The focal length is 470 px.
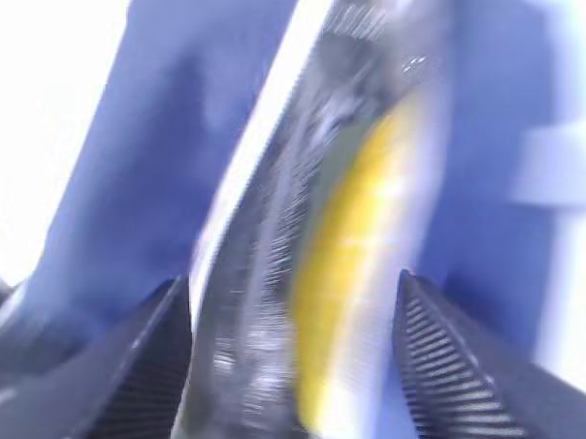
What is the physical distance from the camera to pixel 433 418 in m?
0.10

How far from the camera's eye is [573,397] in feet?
0.23

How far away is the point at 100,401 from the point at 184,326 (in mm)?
45

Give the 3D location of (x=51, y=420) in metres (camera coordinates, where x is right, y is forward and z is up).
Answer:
(-0.032, 0.064, -0.027)

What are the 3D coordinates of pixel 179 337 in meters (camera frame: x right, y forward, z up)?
(-0.026, 0.110, -0.027)

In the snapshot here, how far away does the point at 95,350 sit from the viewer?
0.278 feet

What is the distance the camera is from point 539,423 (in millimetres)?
63

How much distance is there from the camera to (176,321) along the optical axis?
0.11 m

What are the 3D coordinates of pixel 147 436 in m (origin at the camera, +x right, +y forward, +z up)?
(-0.027, 0.092, -0.041)

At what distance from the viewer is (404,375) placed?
0.369ft

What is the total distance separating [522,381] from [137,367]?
63mm

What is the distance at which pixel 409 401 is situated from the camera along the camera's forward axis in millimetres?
110

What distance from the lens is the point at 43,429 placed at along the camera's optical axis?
62 millimetres

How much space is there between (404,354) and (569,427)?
0.05 meters

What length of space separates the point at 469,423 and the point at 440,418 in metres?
0.01

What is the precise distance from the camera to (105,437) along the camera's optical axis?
7.1 centimetres

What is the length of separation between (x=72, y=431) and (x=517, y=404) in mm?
60

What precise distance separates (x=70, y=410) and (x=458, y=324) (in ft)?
0.22
